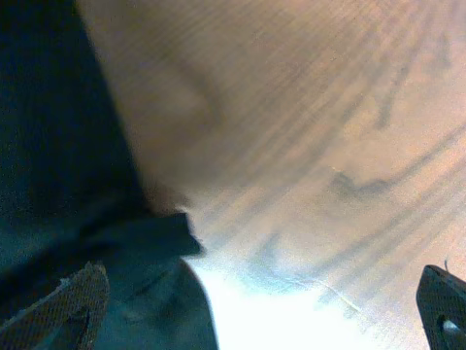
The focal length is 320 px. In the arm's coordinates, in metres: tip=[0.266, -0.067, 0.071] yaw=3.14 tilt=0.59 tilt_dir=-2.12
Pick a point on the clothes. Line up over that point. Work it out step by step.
Clothes: pixel (23, 146)
Going straight down, the gripper lands at: (213, 246)
Offset right in the picture ≈ -0.089 m
Offset up in the picture ≈ 0.050 m
Picture right, in the arm's axes = (cos(yaw), sin(yaw)) = (cos(3.14), sin(3.14)) = (-1.000, 0.002)
Picture up, in the arm's axes = (-sin(yaw), cos(yaw)) = (-0.002, -1.000)
Move = offset right × picture right + offset up × picture up = -0.089 × (-1.000, 0.002) + 0.050 × (-0.002, -1.000) = (0.089, -0.050) m
New position = tip + move = (0.266, -0.067) + (0.089, -0.050) = (0.355, -0.117) m
Distance to move = √(0.089² + (-0.050)²) = 0.102 m
Lined up to begin with (within 0.02 m)? 0.102 ≥ 0.02, so no
